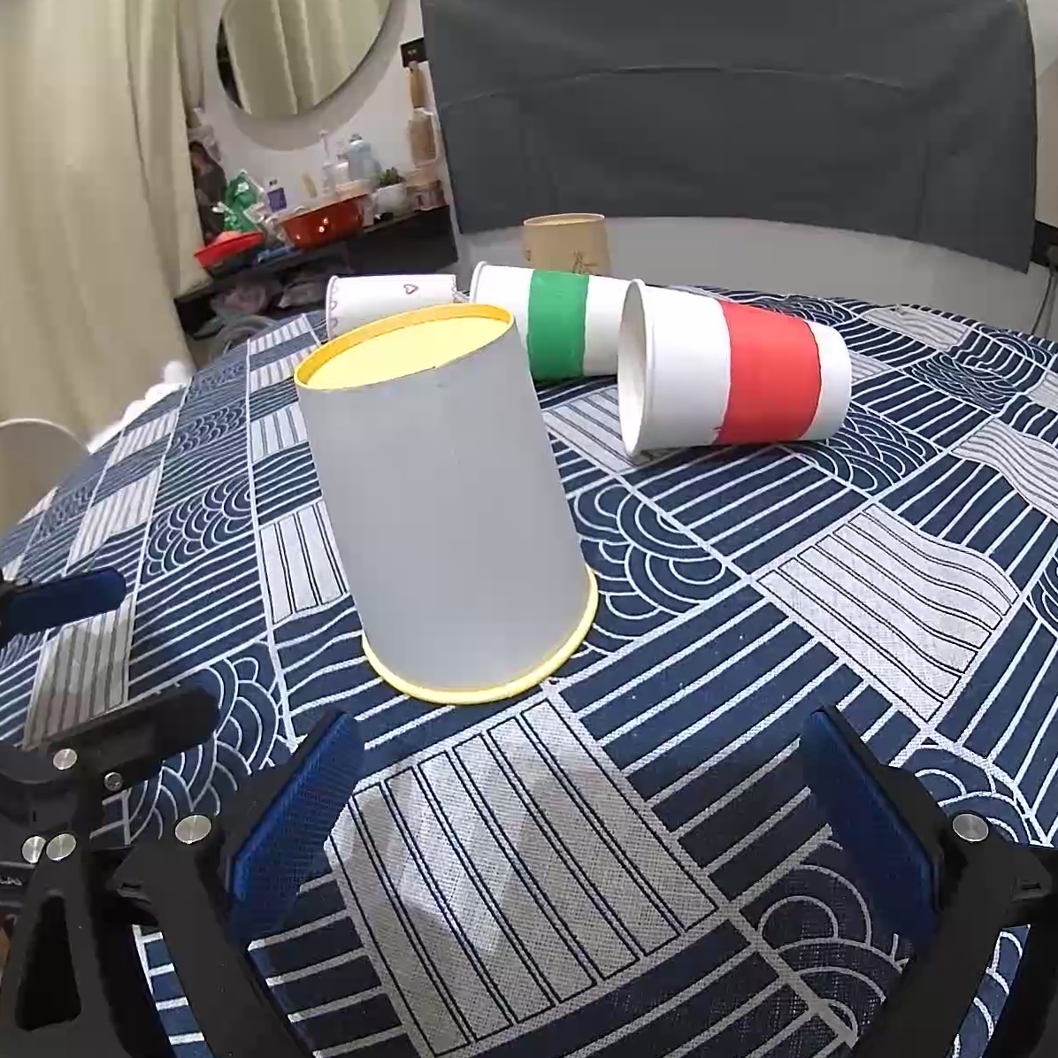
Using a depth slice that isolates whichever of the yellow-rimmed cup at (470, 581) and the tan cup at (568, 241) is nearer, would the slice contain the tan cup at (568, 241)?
No.
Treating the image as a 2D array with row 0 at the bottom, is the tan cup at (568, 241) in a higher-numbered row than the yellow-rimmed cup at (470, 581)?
Yes.
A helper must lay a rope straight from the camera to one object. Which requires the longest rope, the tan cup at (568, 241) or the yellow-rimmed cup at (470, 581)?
The tan cup.
